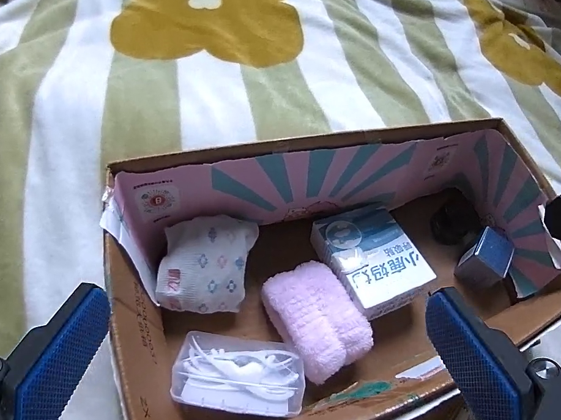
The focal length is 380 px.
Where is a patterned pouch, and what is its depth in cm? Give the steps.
Pixel: (205, 262)
Opposite edges: (196, 312), (214, 216)
Size in the image = sqrt((214 - 196)^2 + (312 - 216)^2) = 98 px
Actual size: about 6.7 cm
Depth = focal length * actual size / size in the image = 380 * 6.7 / 98 = 26.0 cm
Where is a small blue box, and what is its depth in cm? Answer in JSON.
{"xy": [483, 260], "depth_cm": 26.3}
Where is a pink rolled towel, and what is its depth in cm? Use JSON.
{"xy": [318, 323], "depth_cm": 23.2}
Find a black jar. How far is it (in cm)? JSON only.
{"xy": [448, 223], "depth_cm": 31.1}
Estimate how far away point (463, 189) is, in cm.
33.5
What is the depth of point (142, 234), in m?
0.24
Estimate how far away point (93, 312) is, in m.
0.10
